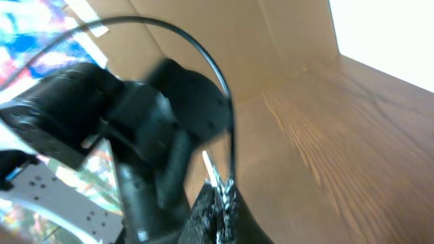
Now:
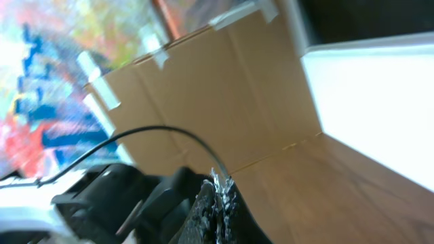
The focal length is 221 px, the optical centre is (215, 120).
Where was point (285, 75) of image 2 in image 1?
out of view
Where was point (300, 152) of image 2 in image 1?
[311, 77]
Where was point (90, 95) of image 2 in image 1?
[72, 19]
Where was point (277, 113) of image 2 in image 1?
[287, 32]
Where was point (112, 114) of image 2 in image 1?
[101, 42]
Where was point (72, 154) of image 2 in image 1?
hidden
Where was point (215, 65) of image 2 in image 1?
out of view
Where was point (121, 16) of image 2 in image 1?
out of view
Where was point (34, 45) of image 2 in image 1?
out of view
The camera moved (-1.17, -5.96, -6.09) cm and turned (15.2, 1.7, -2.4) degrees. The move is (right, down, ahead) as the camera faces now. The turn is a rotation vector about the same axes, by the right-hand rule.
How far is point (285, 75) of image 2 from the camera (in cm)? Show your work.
Same point in image 1: out of view, so can't triangulate
Depth: about 89.8 cm
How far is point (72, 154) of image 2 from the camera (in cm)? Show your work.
Same point in image 1: hidden, so can't triangulate
Depth: about 91.0 cm
